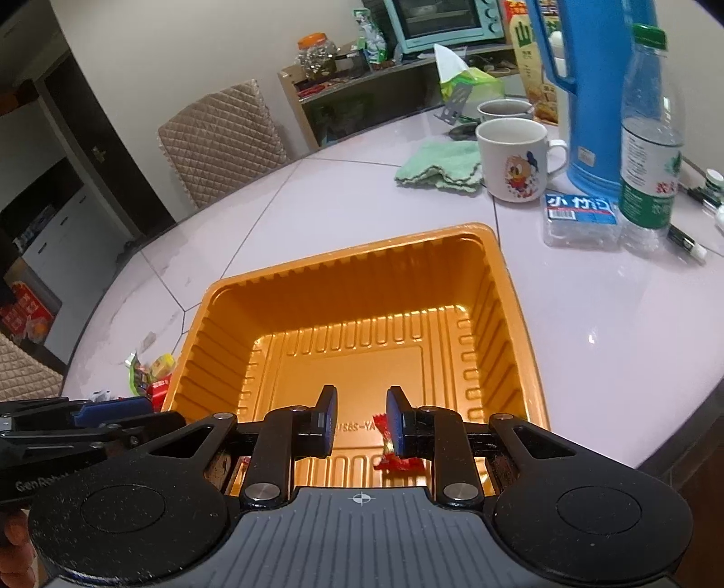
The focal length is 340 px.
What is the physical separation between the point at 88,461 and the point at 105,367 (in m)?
0.44

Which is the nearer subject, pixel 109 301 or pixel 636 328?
pixel 636 328

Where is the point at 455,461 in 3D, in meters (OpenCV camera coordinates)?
(0.021, 0.033, 0.068)

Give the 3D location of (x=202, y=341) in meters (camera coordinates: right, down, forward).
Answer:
(-0.147, 0.026, 0.288)

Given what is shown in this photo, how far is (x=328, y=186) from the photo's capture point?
53.0 cm

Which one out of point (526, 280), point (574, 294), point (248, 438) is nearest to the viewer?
point (248, 438)

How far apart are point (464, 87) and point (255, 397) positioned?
1.832 feet

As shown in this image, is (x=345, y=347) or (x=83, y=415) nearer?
(x=83, y=415)

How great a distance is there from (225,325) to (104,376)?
0.30 metres

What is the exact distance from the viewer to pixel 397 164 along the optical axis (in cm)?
51.0

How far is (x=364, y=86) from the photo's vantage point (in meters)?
1.25

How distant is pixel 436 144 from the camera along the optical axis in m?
0.48

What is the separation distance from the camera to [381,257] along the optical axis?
0.910 feet

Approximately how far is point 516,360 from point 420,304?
0.437 ft

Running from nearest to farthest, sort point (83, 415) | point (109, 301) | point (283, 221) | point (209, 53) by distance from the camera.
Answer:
point (83, 415) → point (283, 221) → point (109, 301) → point (209, 53)

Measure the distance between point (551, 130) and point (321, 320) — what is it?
51.7 centimetres

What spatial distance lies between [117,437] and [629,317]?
0.38 m

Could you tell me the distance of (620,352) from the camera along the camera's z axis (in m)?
0.22

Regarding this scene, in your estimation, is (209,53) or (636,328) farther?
(209,53)

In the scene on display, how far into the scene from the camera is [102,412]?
0.16 metres

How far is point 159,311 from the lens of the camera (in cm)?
46.3

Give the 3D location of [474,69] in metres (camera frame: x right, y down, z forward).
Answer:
(0.215, -0.463, 0.496)

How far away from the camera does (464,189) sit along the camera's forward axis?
410 mm
